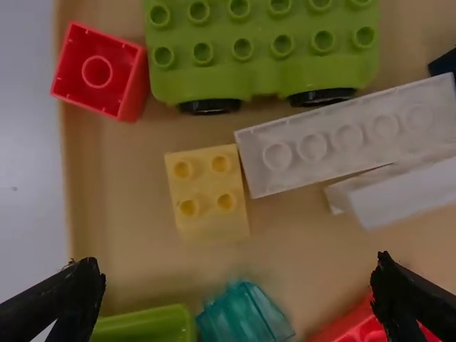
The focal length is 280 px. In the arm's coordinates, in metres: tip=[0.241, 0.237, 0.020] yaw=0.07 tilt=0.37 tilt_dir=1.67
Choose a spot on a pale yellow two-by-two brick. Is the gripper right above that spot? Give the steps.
Pale yellow two-by-two brick: pixel (208, 192)
Spot straight below the gripper: (236, 242)
Error right in the image ≈ -0.012 m
Error up in the image ≈ 0.025 m
Image right, in the arm's axes = (cos(yaw), sin(yaw)) = (cos(0.07), sin(0.07)) = (0.998, 0.070)
Image up, in the arm's axes = (-sin(yaw), cos(yaw)) = (-0.070, 0.998)
Move = error right × image right + error up × image up = -0.012 × (0.998, 0.070) + 0.025 × (-0.070, 0.998) = (-0.014, 0.024) m
New position = tip + move = (0.241, 0.237) + (-0.014, 0.024) = (0.227, 0.261) m
Distance to move = √((-0.014)² + 0.024²) = 0.028 m
Lined up (within 0.02 m)? 0.028 ≥ 0.02, so no
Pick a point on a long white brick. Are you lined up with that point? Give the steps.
Long white brick: pixel (341, 135)
Spot straight below the gripper: (236, 242)
Error right in the image ≈ 0.048 m
Error up in the image ≈ 0.049 m
Image right, in the arm's axes = (cos(yaw), sin(yaw)) = (cos(0.07), sin(0.07)) = (0.998, 0.070)
Image up, in the arm's axes = (-sin(yaw), cos(yaw)) = (-0.070, 0.998)
Move = error right × image right + error up × image up = 0.048 × (0.998, 0.070) + 0.049 × (-0.070, 0.998) = (0.044, 0.052) m
New position = tip + move = (0.241, 0.237) + (0.044, 0.052) = (0.285, 0.289) m
Distance to move = √(0.044² + 0.052²) = 0.068 m
Lined up (within 0.02 m)? 0.068 ≥ 0.02, so no
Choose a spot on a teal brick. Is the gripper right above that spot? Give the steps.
Teal brick: pixel (246, 313)
Spot straight below the gripper: (236, 242)
Error right in the image ≈ 0.005 m
Error up in the image ≈ -0.039 m
Image right, in the arm's axes = (cos(yaw), sin(yaw)) = (cos(0.07), sin(0.07)) = (0.998, 0.070)
Image up, in the arm's axes = (-sin(yaw), cos(yaw)) = (-0.070, 0.998)
Move = error right × image right + error up × image up = 0.005 × (0.998, 0.070) + (-0.039) × (-0.070, 0.998) = (0.008, -0.039) m
New position = tip + move = (0.241, 0.237) + (0.008, -0.039) = (0.249, 0.198) m
Distance to move = √(0.008² + (-0.039)²) = 0.040 m
Lined up (within 0.02 m)? 0.040 ≥ 0.02, so no
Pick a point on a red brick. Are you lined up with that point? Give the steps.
Red brick: pixel (100, 72)
Spot straight below the gripper: (236, 242)
Error right in the image ≈ -0.061 m
Error up in the image ≈ 0.077 m
Image right, in the arm's axes = (cos(yaw), sin(yaw)) = (cos(0.07), sin(0.07)) = (0.998, 0.070)
Image up, in the arm's axes = (-sin(yaw), cos(yaw)) = (-0.070, 0.998)
Move = error right × image right + error up × image up = -0.061 × (0.998, 0.070) + 0.077 × (-0.070, 0.998) = (-0.066, 0.073) m
New position = tip + move = (0.241, 0.237) + (-0.066, 0.073) = (0.175, 0.310) m
Distance to move = √((-0.066)² + 0.073²) = 0.098 m
Lined up (within 0.02 m)? 0.098 ≥ 0.02, so no
